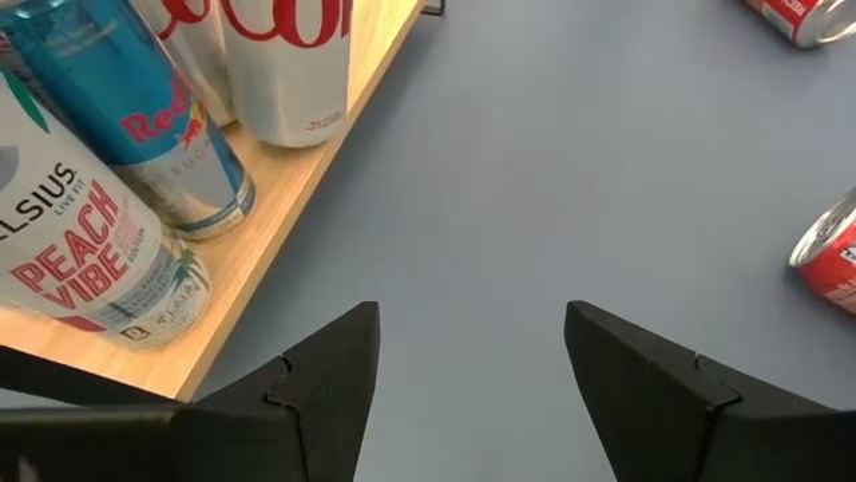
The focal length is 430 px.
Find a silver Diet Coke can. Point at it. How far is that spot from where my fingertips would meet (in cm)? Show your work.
Where the fingertips would meet: at (472, 321), depth ≈ 11.0 cm
Silver Diet Coke can: at (286, 34), depth ≈ 19.6 cm
Forward = object depth − fingertip depth = 19.6 − 11.0 = 8.6 cm
Right of the fingertips ≈ -7.6 cm
Down from the fingertips ≈ -11.6 cm
Total distance = √(forward² + right² + down²) = √(8.6² + (-7.6)² + (-11.6)²) = 16.3 cm
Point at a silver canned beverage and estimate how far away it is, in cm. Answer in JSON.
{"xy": [816, 22], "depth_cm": 33.1}
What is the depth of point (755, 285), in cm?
25.0
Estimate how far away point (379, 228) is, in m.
0.29
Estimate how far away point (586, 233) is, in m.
0.28
